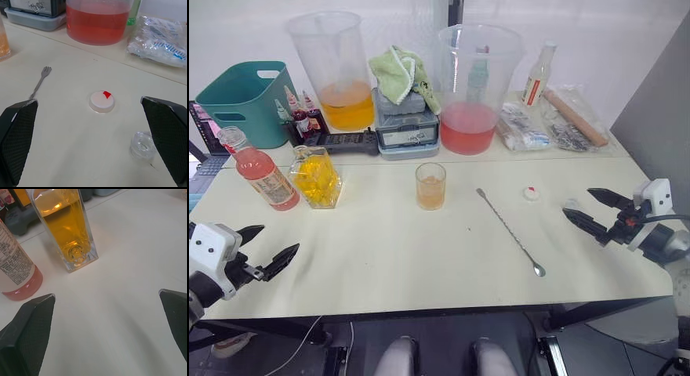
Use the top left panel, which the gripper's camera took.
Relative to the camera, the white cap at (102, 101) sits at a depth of 0.229 m.
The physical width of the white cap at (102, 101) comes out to 0.039 m.
